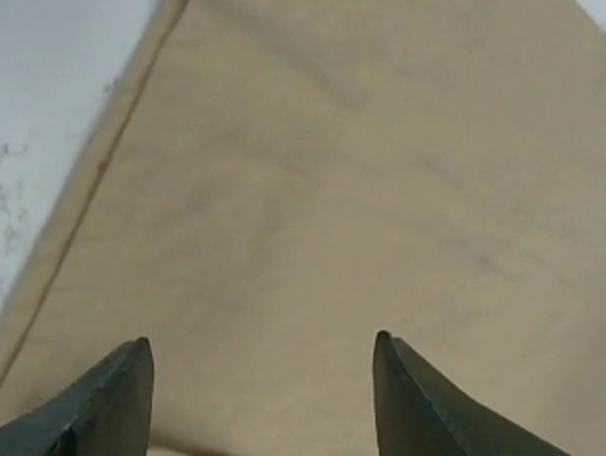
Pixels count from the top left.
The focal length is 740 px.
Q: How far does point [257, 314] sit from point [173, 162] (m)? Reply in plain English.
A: The estimated distance from point [257, 314] to point [173, 162] is 0.073 metres.
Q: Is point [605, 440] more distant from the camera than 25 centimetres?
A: Yes
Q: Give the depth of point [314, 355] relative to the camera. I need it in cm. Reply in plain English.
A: The camera sees point [314, 355] at a depth of 31.9 centimetres.
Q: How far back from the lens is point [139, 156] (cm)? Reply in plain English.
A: The z-distance from the camera to point [139, 156] is 26.1 centimetres.
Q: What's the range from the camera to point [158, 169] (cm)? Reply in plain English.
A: From the lens, point [158, 169] is about 26.5 centimetres away.
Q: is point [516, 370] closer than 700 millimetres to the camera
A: Yes
